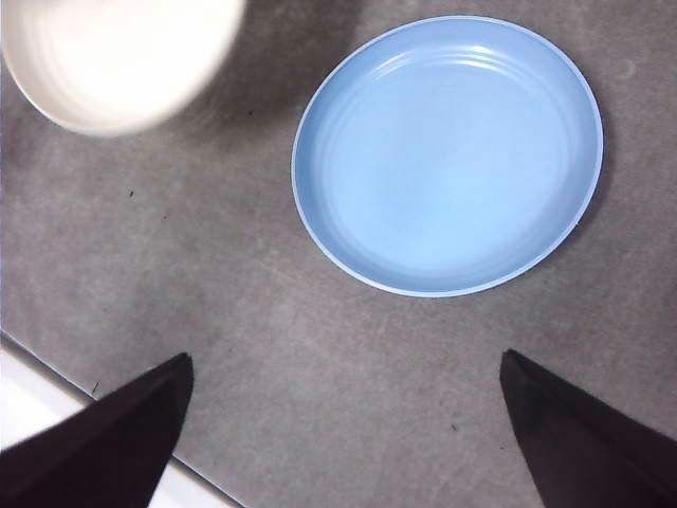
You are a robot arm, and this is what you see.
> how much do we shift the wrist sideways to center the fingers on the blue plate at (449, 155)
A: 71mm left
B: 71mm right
B: 71mm right
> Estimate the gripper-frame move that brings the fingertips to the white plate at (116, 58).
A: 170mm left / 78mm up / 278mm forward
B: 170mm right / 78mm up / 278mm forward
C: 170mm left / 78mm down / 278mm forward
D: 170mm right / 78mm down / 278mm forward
A: 170mm left / 78mm up / 278mm forward
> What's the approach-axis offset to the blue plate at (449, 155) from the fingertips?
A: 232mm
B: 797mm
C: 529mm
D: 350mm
A: 232mm
